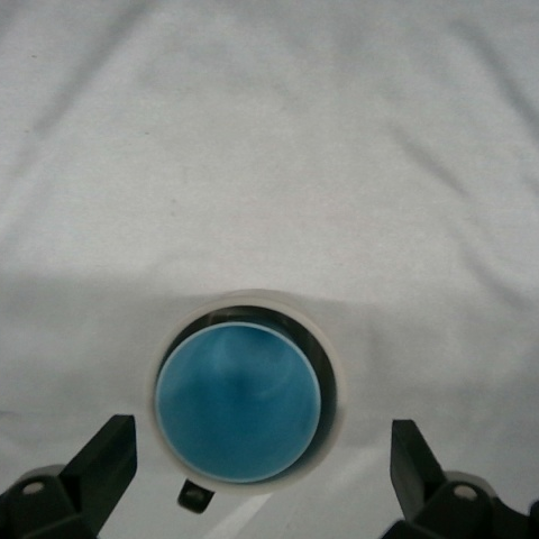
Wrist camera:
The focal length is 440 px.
Input: Estimate the vertical offset, in the tool frame, from the end-effector axis to the cup seen at (239, 442).
a) down: 0.9 inches
b) up: 0.9 inches
Output: a
Input: As the gripper's camera sees it, which way, up or down, to aim at the cloth seen at (421, 167)?
a) down
b) up
Output: b
Input: Estimate depth: the cloth seen at (421, 167).
a) 11.0 inches
b) 6.3 inches
Output: a
Input: Operator question: is the cloth seen at (421, 167) to the gripper's left in this view?
a) Yes
b) No
Output: b
